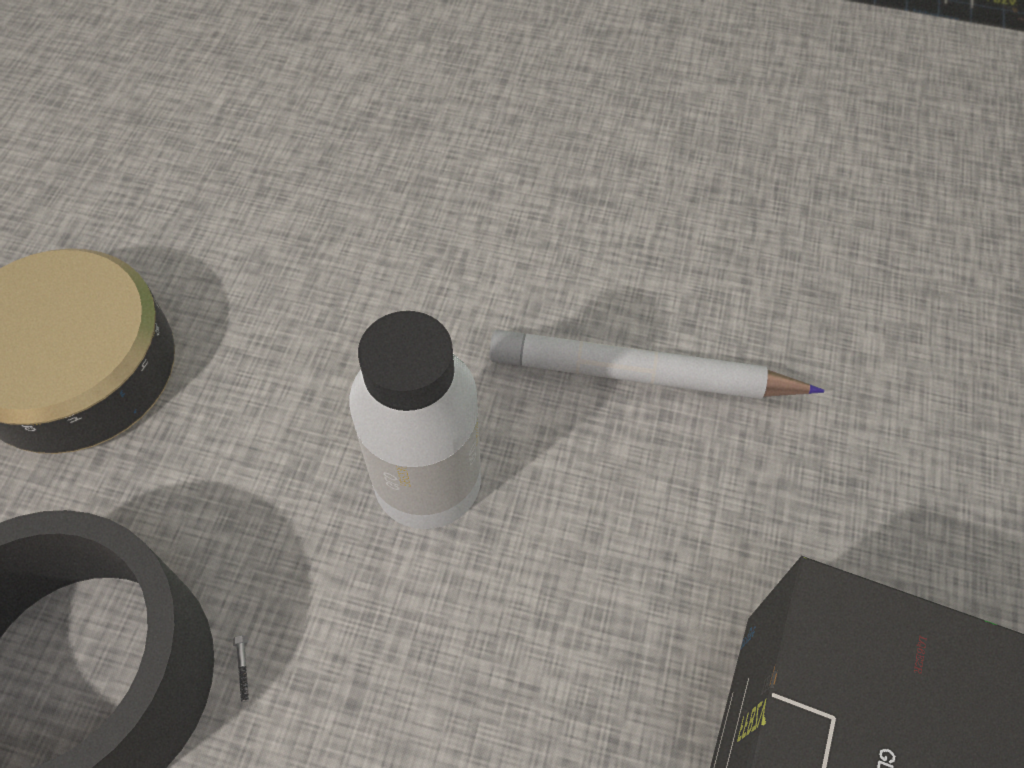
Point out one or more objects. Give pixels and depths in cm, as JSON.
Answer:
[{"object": "can", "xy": [77, 350], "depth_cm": 36.5}, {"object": "bolt", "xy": [242, 666], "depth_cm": 33.5}]

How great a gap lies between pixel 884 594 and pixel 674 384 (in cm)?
13.6

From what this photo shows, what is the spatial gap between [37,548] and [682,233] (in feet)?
1.002

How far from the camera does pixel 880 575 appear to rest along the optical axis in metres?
0.358

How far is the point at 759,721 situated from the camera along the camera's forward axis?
0.871 feet

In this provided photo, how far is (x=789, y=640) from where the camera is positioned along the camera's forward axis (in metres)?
0.273

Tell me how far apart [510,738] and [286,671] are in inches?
3.37

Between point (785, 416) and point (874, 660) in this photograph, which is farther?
point (785, 416)

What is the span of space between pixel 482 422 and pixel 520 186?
13.3cm

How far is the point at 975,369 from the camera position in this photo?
1.331 ft

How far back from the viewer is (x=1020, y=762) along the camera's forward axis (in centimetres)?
25.6

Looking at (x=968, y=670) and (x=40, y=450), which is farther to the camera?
(x=40, y=450)

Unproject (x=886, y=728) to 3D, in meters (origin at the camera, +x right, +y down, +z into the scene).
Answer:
(0.106, 0.098, 0.260)

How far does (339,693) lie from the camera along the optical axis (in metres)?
0.334

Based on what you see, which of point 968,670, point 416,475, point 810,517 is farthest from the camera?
point 810,517

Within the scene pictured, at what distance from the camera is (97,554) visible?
12.97 inches

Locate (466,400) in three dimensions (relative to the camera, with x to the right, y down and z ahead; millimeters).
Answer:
(-15, 6, 310)

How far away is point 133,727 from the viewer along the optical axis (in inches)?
11.11
